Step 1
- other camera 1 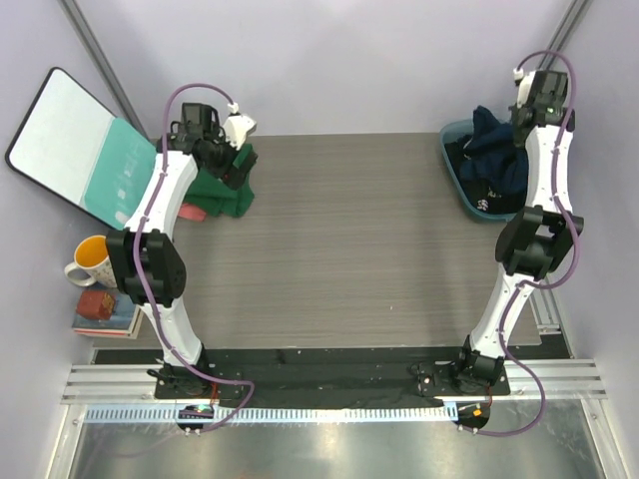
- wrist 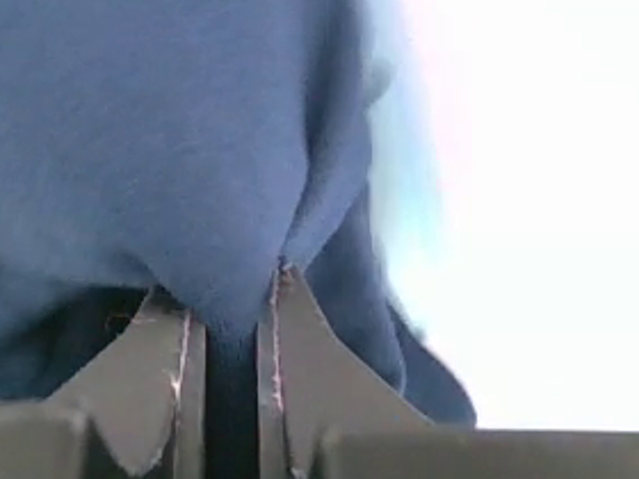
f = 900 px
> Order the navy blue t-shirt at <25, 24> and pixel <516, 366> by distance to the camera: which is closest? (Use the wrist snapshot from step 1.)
The navy blue t-shirt at <25, 24>
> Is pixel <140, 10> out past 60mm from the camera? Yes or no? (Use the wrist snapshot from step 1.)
Yes
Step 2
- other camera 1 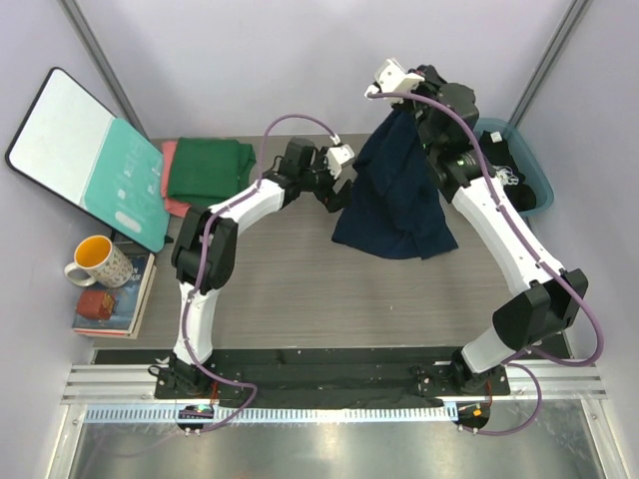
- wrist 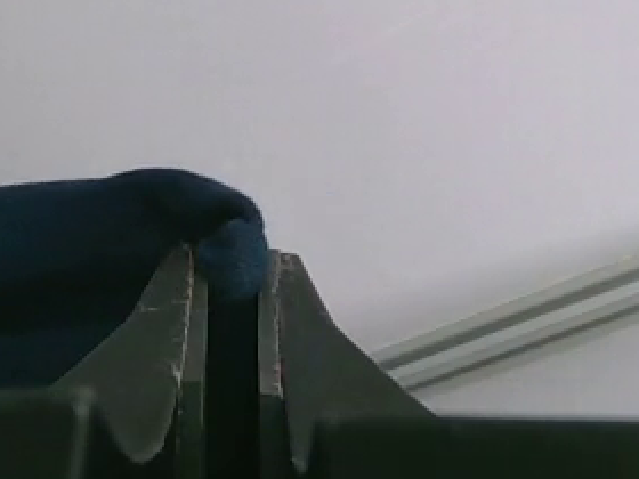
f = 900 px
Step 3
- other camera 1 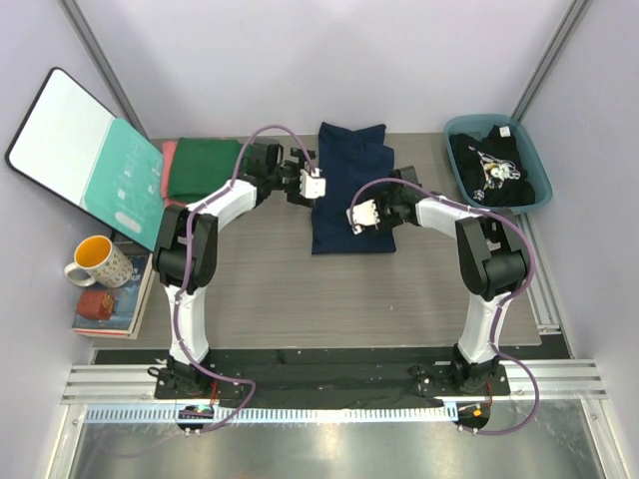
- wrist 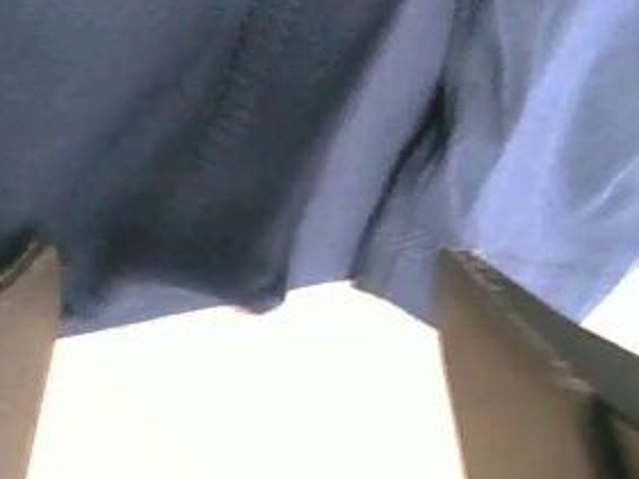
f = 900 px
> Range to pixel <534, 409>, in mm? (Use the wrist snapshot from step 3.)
99mm
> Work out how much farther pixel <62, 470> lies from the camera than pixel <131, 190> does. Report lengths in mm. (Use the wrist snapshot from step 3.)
38mm
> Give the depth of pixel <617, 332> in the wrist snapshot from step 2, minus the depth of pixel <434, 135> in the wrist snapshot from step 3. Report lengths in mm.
399mm
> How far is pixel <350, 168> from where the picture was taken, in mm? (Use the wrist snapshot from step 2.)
514mm
